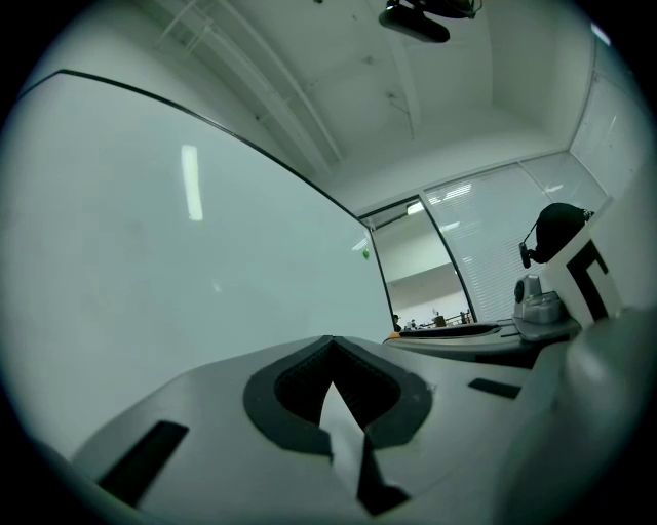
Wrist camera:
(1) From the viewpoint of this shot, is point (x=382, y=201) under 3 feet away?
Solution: Nope.
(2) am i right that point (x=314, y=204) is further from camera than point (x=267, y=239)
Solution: Yep.
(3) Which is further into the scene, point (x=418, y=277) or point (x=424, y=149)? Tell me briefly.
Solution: Point (x=418, y=277), by depth.
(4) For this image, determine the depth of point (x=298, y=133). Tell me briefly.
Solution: Roughly 4.7 feet from the viewpoint.
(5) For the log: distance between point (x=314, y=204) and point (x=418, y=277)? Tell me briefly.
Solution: Around 9.9 feet.
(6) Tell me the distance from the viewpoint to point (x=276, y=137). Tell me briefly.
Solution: About 4.9 feet.
